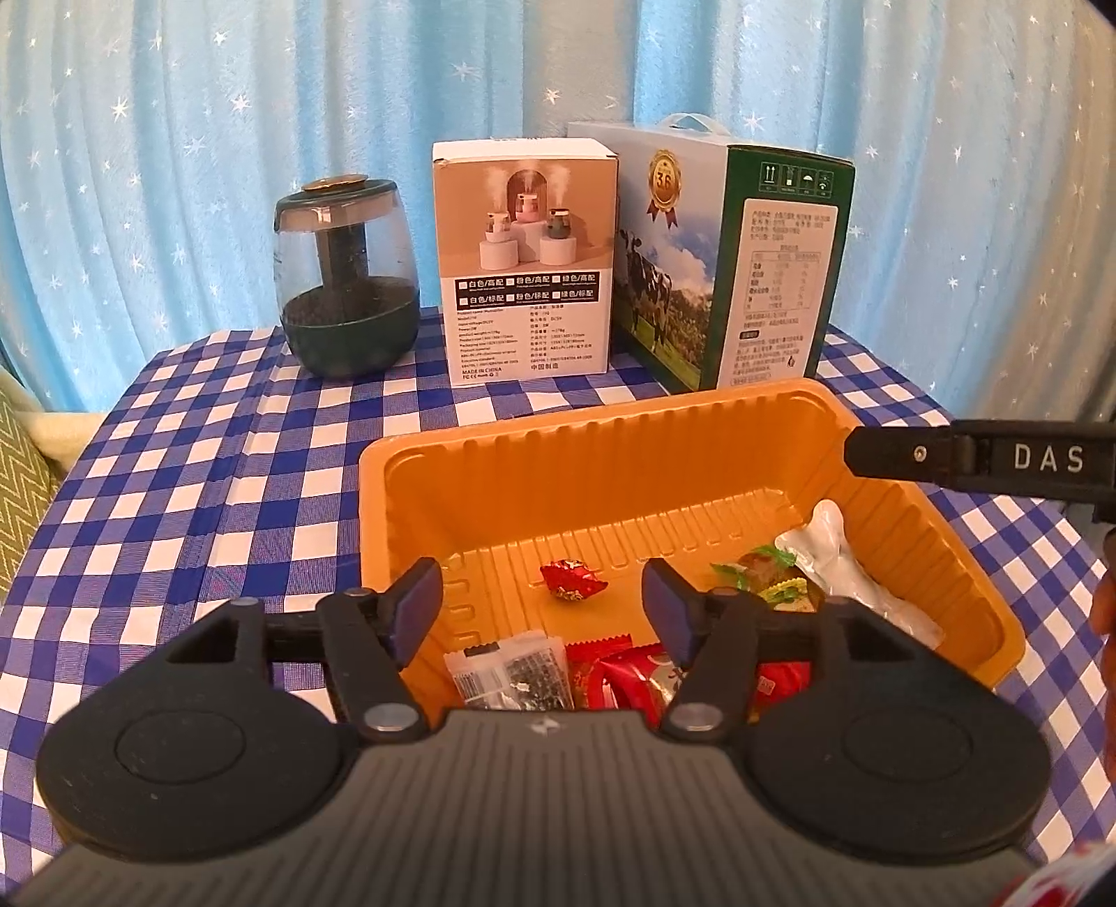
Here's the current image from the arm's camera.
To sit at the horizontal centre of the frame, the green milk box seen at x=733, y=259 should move left.
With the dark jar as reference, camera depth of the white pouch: closer.
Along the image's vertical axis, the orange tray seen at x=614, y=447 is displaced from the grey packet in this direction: up.
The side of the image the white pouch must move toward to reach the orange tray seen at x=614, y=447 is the left.
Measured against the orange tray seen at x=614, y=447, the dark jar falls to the left in the image.
